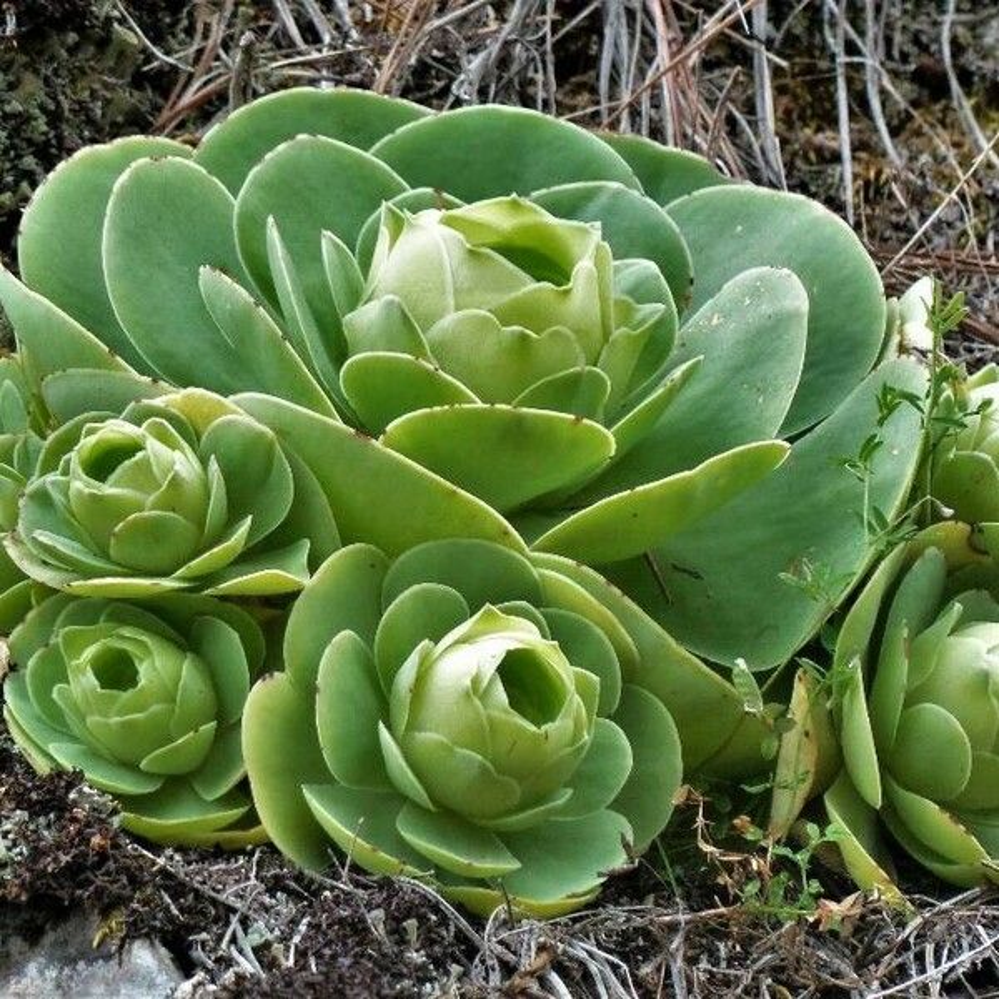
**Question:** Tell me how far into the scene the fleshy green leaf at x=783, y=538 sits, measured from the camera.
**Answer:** 788 millimetres or so.

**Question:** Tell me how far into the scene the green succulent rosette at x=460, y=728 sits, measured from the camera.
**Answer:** 674 millimetres or so.

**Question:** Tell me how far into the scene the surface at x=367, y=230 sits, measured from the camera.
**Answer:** 795 millimetres or so.

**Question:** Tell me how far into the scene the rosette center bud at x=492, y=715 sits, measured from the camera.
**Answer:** 671 millimetres or so.

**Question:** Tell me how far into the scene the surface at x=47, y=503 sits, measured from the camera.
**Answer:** 728 millimetres or so.

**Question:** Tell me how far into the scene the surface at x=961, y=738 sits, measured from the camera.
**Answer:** 728 millimetres or so.

